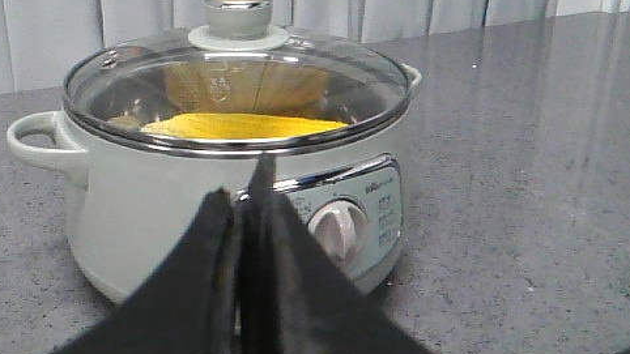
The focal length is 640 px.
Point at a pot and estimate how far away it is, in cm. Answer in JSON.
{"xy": [154, 153], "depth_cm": 35.3}
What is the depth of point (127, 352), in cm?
6.6
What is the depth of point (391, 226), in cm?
39.8
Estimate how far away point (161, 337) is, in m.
0.07
